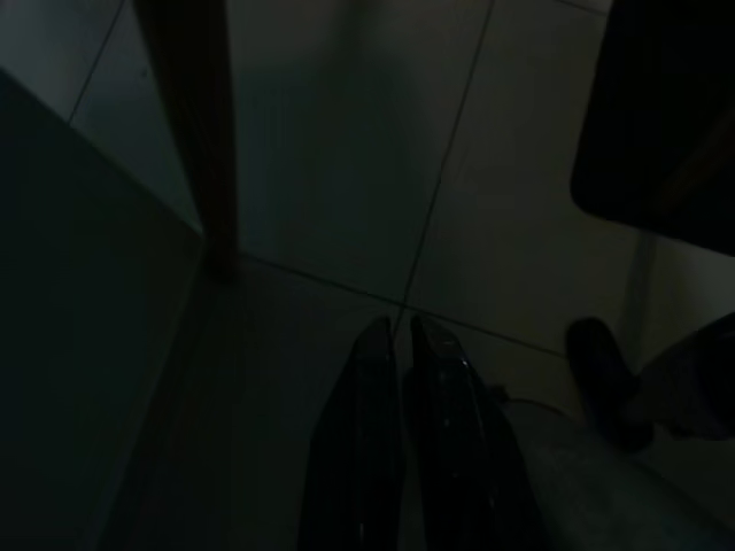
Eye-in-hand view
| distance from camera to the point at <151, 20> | 24.5 centimeters. |
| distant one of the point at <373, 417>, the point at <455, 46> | The point at <455, 46>. |
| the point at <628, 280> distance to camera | 70.9 centimeters. |
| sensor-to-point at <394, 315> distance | 68.5 centimeters. |
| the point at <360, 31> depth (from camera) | 78.7 centimeters. |
